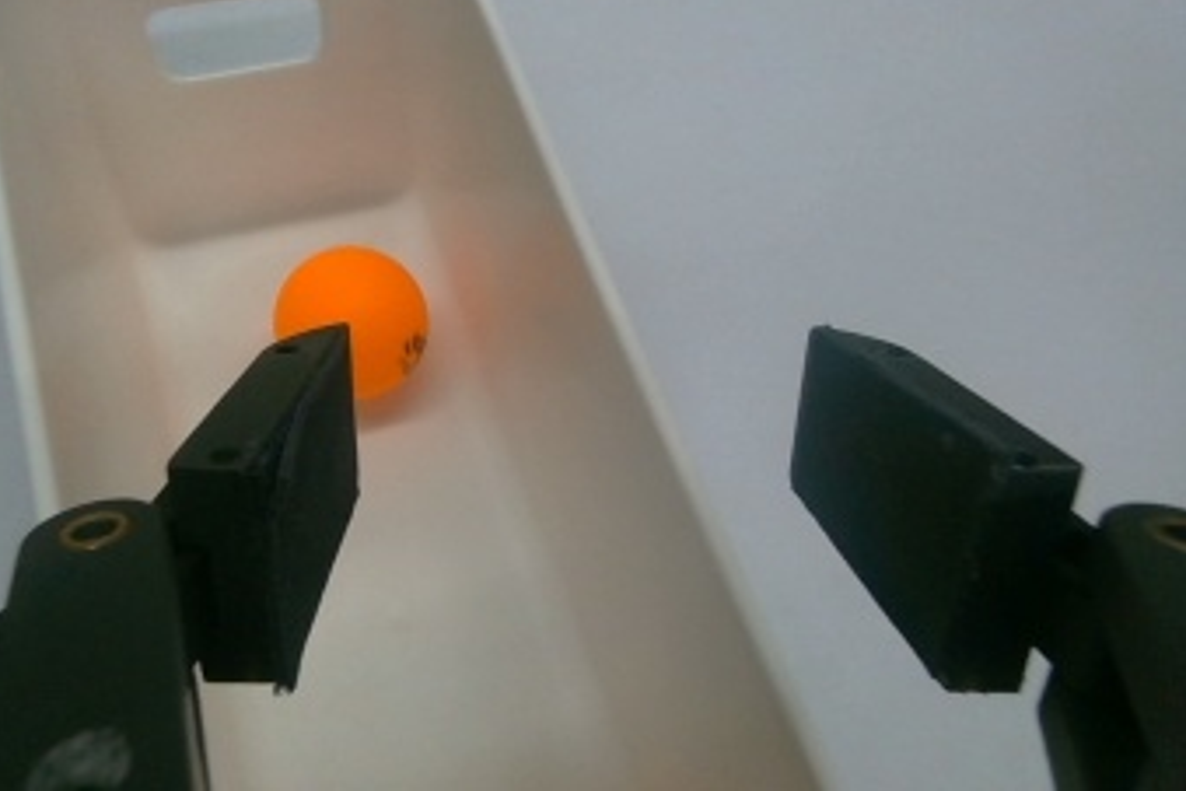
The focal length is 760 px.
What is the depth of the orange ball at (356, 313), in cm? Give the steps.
True size: about 3.8 cm
Endpoints: (297, 270), (418, 359)
Size in pixels = sqrt((418 - 297)^2 + (359 - 270)^2) = 150 px
Distance = focal length * true size / size in pixels = 760 * 3.8 / 150 = 19.3 cm
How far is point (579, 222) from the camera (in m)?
0.137
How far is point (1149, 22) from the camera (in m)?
0.332
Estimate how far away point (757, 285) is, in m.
0.255
